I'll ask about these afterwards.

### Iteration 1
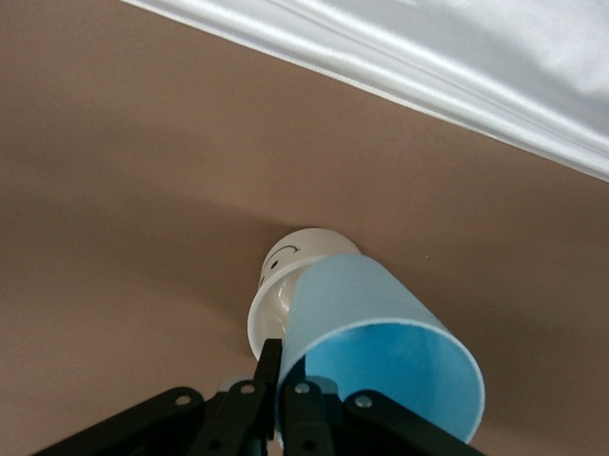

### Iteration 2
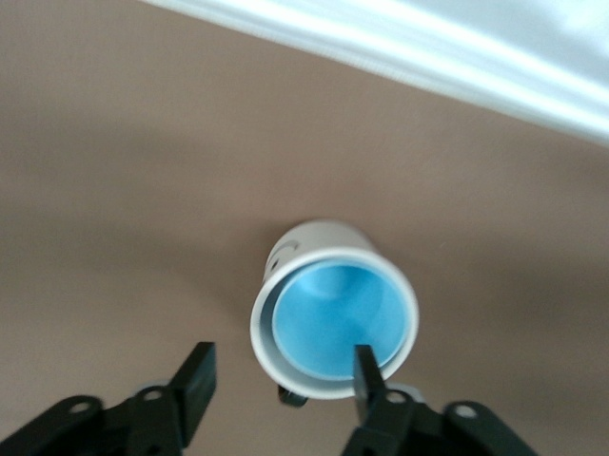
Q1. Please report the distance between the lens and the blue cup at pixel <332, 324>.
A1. 0.24m

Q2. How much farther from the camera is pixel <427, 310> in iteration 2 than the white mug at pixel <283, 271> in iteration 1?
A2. 0.09m

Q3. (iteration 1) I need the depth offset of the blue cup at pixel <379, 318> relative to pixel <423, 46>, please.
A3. -0.14m

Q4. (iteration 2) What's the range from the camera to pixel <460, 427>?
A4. 0.10m

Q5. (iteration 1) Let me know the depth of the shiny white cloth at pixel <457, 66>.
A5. 0.26m

